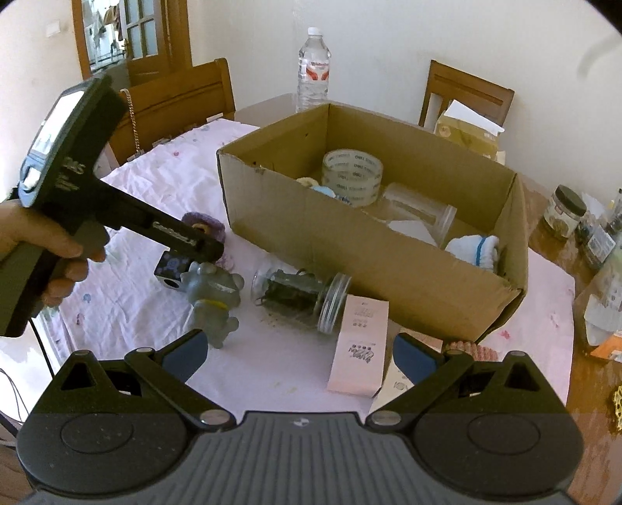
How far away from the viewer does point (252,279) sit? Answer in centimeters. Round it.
Point (252,279) sits 29 centimeters from the camera.

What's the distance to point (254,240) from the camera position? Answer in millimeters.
Point (254,240) appears at a camera distance of 315 millimeters.

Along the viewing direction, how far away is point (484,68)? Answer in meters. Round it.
In camera coordinates, point (484,68) has a depth of 0.81 meters.

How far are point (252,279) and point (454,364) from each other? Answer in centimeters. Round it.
Measured in 3D, the distance from point (252,279) to point (454,364) is 24 centimeters.

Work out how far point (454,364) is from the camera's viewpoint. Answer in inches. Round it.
From where the picture was taken, point (454,364) is about 3 inches away.

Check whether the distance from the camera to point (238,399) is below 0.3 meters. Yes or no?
yes

